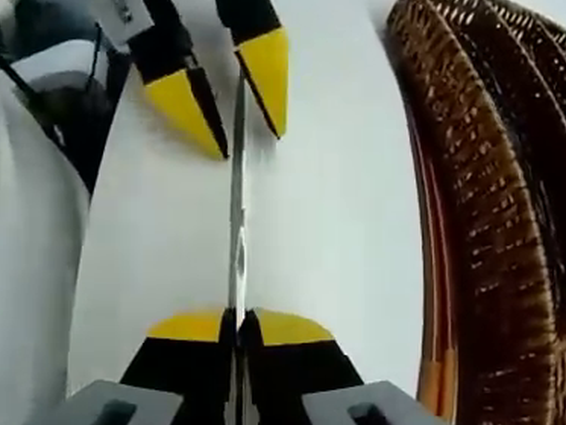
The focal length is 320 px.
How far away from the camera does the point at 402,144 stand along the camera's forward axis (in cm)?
18.1

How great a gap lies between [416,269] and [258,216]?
0.275 feet

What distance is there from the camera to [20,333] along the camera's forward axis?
0.341ft

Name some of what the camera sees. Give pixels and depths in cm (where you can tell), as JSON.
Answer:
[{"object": "brown wicker tray", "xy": [533, 199]}, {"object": "white table", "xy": [337, 182], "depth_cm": 16.3}, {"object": "knife", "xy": [237, 213], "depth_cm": 14.7}]

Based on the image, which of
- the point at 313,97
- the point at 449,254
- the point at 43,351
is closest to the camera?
the point at 43,351

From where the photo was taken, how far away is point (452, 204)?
0.156m

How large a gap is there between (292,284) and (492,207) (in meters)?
0.098

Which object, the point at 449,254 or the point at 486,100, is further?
the point at 449,254

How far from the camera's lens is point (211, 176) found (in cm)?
15.2

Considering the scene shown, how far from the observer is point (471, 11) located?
7.89 inches

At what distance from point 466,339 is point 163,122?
193 mm

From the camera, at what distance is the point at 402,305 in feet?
0.472

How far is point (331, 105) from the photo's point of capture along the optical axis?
0.603 ft

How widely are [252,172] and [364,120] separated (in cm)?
7.8

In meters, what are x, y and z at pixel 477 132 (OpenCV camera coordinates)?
(0.097, -0.035, 0.135)

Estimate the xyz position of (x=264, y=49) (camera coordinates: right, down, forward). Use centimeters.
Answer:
(-0.6, -6.7, 12.1)

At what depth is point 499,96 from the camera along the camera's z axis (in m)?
0.197

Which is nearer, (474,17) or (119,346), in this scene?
(119,346)
